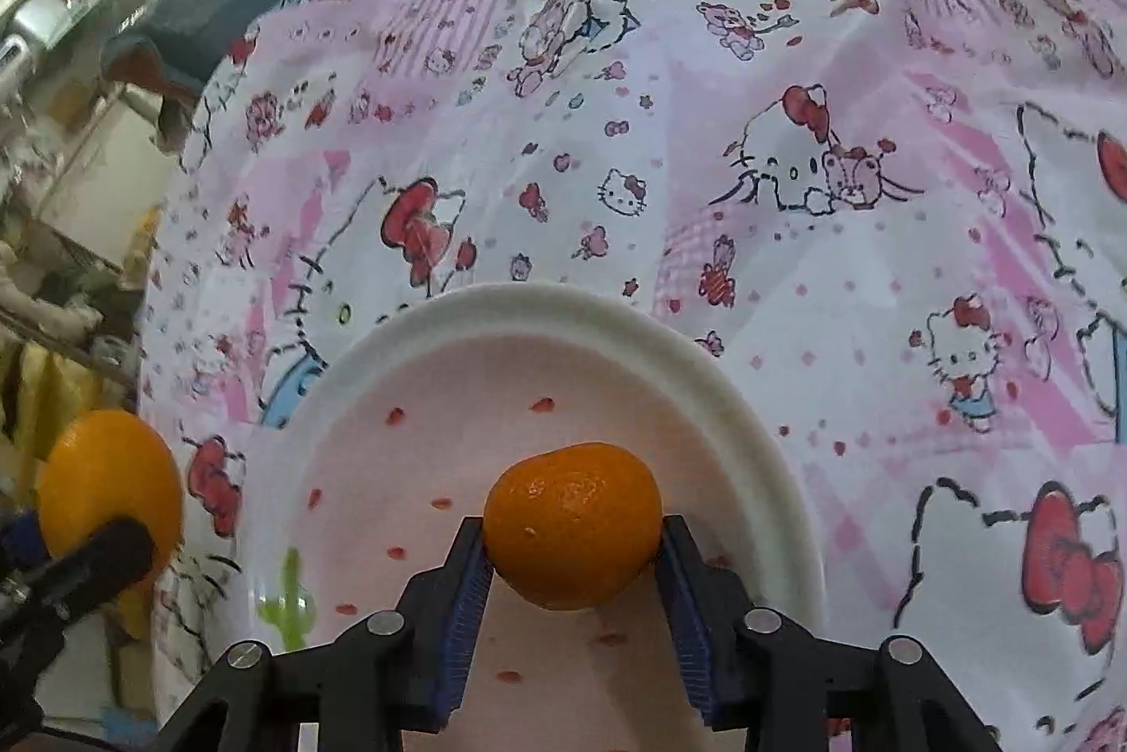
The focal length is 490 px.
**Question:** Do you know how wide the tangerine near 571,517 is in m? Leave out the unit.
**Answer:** 0.042

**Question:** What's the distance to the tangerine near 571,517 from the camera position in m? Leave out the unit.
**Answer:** 0.101

